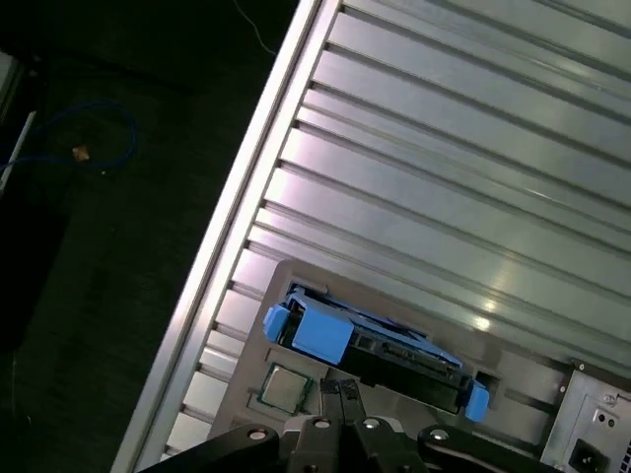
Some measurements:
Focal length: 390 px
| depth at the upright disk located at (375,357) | 20.0 centimeters. |
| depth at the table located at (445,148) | 35.9 centimeters. |
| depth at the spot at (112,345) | 115.1 centimeters. |
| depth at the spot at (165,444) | 34.6 centimeters. |
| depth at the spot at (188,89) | 119.3 centimeters. |
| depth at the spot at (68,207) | 116.9 centimeters. |
